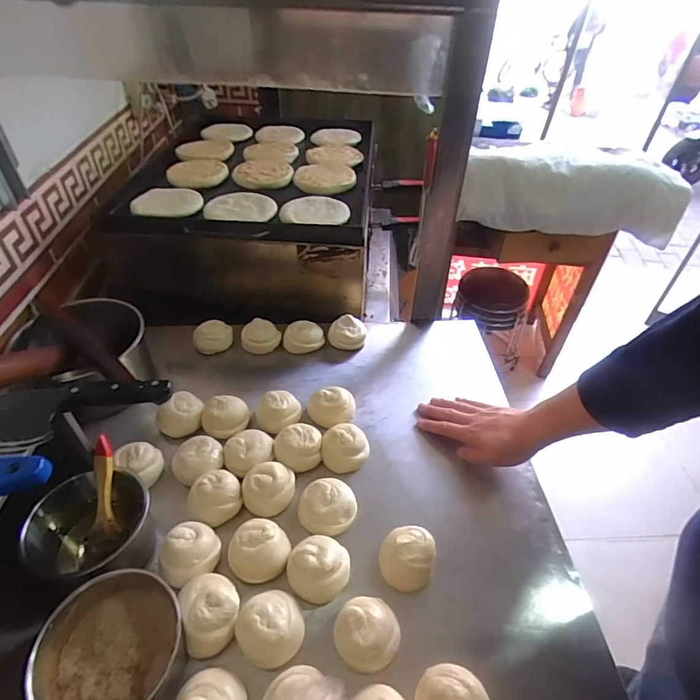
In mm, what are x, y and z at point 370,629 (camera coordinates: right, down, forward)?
(21, 290, 455)

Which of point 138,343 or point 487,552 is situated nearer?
point 487,552

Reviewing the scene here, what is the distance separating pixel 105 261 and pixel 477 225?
117.7 cm

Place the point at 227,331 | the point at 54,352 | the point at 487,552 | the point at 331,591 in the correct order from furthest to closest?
the point at 227,331
the point at 54,352
the point at 487,552
the point at 331,591

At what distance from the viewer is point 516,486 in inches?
24.67

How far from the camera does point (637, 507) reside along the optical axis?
4.838 feet

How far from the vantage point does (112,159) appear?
1001 mm

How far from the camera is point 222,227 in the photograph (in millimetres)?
748

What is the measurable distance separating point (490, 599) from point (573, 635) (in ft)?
0.324

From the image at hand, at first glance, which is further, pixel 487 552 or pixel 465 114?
pixel 465 114

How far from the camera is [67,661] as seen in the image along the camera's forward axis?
0.436 metres

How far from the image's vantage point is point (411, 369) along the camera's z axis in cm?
80.5

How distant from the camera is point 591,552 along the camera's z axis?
140.7 centimetres

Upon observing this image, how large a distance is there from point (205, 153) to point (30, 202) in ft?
1.428

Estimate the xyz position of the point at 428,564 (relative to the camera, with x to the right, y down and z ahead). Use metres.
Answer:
(0.092, 0.252, 0.513)

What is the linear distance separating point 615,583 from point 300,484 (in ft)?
3.992

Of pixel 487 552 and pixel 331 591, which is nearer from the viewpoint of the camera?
pixel 331 591

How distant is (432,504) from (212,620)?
0.993 feet

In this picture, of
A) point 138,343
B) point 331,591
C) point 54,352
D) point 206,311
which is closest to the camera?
point 331,591

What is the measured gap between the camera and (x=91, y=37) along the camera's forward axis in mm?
1220

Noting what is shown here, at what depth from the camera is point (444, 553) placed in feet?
1.824

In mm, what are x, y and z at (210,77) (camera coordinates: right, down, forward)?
(-398, -778, 1252)

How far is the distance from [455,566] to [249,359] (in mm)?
526
